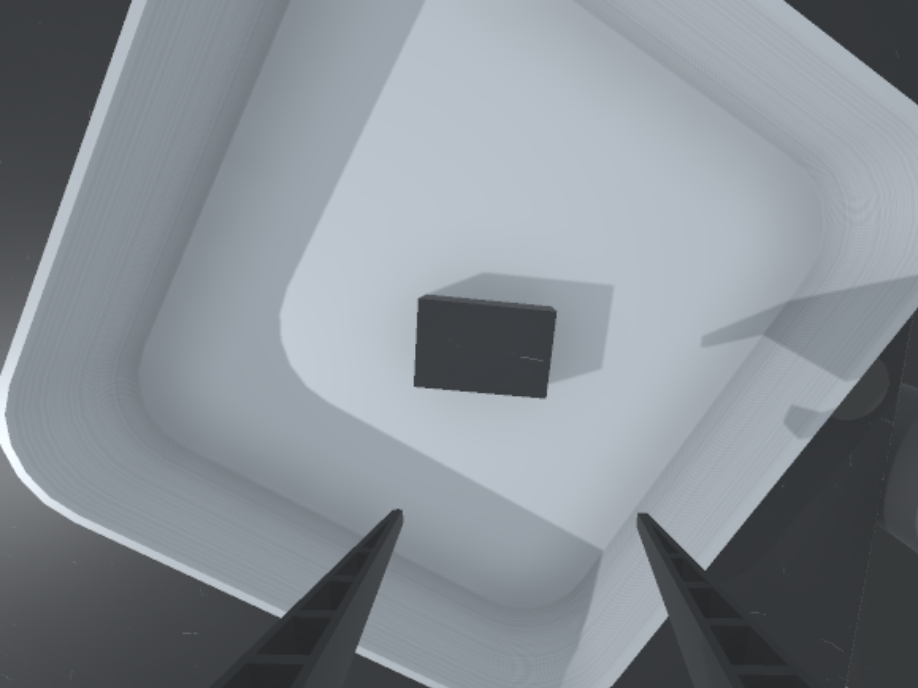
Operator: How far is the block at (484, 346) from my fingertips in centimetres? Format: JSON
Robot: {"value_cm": 9}
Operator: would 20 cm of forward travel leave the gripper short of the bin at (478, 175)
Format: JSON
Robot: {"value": false}
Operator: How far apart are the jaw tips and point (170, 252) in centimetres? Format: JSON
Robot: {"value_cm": 20}
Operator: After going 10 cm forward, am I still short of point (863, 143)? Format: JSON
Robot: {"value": false}
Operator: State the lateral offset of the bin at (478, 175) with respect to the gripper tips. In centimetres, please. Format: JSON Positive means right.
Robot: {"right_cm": -2}
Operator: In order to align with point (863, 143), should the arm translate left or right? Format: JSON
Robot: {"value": "right"}
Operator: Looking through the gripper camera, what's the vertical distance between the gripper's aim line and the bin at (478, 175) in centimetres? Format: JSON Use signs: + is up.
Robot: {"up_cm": 12}
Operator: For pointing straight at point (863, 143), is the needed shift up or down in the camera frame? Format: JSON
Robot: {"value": "up"}
